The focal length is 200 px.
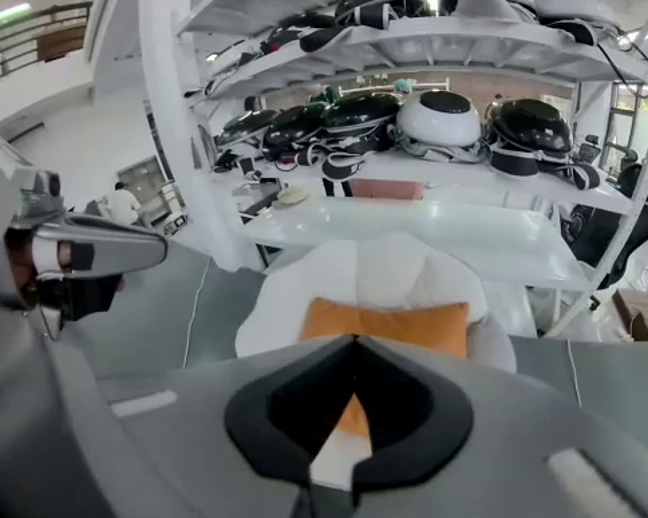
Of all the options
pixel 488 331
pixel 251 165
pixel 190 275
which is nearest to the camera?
pixel 488 331

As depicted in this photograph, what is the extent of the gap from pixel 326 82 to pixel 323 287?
1169mm

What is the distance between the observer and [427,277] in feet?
1.899

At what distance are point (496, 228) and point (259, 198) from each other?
5.455 ft

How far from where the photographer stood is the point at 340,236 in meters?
1.026

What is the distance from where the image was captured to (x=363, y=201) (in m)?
1.308

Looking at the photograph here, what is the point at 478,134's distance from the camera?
0.459 m

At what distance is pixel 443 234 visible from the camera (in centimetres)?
84.8

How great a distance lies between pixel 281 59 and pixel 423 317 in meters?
0.924

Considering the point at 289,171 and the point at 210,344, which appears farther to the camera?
the point at 210,344

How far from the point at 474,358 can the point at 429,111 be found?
73.9 cm

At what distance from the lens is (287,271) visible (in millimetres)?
784

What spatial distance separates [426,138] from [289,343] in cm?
80.3

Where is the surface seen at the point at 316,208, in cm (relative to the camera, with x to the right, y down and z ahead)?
(-5.5, -34.6, 135.5)

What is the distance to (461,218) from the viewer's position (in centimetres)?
91.2

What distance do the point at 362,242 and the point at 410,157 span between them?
35.9 centimetres

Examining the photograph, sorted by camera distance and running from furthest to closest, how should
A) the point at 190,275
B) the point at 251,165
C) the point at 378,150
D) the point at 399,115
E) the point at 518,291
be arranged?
the point at 190,275 > the point at 518,291 > the point at 251,165 > the point at 378,150 > the point at 399,115

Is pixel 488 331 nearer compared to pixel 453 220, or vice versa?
pixel 488 331

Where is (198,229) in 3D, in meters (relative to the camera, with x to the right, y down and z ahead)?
(-0.908, -0.196, 1.369)

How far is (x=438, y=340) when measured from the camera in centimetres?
44.9

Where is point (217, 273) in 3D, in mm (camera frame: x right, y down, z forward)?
(-825, 122, 1520)

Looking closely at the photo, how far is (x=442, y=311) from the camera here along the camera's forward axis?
511 millimetres
